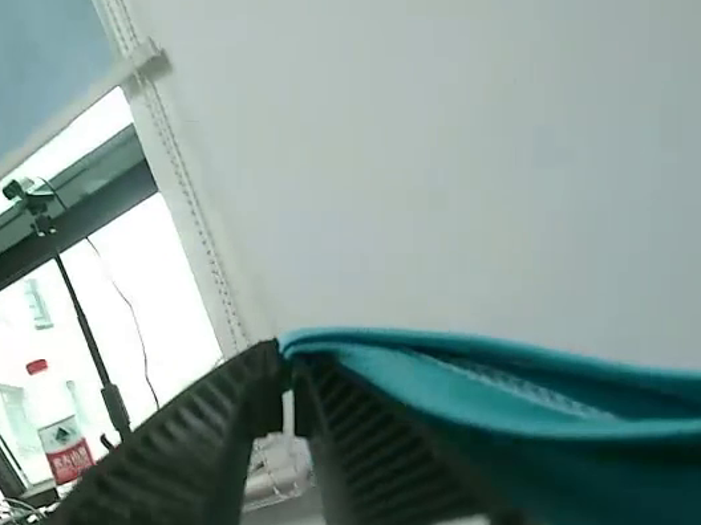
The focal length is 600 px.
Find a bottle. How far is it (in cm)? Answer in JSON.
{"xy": [65, 448], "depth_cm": 94.6}
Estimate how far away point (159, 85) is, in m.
0.70
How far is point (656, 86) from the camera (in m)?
0.49
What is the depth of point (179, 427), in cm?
10.1
